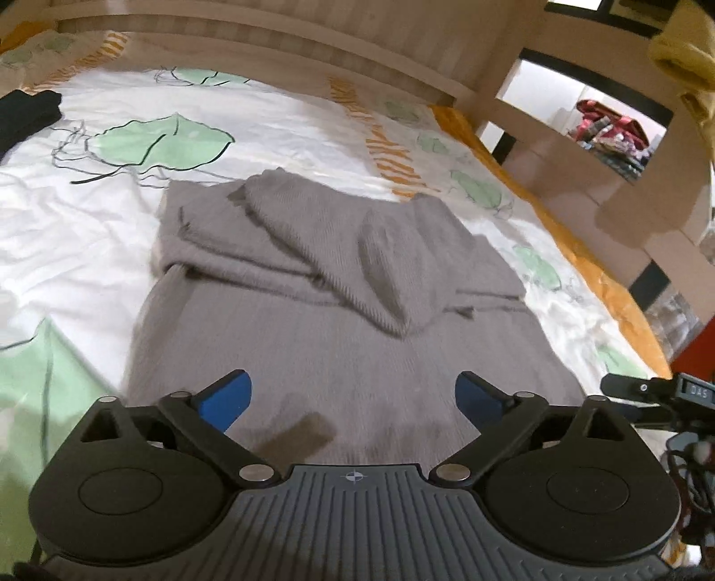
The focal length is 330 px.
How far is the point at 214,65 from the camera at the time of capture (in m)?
0.729

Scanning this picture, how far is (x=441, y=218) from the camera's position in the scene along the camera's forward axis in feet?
1.329

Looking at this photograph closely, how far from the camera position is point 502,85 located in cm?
102.4

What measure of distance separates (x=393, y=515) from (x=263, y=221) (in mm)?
277

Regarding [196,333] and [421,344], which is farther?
[421,344]

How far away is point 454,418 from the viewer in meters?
0.229

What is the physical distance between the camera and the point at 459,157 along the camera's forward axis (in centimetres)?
85.2

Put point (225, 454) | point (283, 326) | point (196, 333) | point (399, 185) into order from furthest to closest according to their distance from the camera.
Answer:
point (399, 185) → point (283, 326) → point (196, 333) → point (225, 454)

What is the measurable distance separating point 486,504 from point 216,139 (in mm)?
542

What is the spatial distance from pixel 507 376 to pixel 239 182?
348 mm

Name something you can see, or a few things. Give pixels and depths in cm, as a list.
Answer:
- grey knitted sweater (339, 313): 26.5 cm
- wooden headboard (277, 40): 90.0 cm
- bedsheet (90, 233): 22.2 cm

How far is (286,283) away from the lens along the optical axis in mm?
259

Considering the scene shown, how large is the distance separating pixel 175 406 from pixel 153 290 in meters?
0.150

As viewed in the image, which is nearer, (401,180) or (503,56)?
(401,180)

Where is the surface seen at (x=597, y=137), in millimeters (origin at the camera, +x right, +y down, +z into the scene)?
(1106, -730, 1060)

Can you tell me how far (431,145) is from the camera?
84.4 cm

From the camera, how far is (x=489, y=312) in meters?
0.350

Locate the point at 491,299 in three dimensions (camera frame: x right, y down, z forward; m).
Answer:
(0.162, 0.001, 0.365)
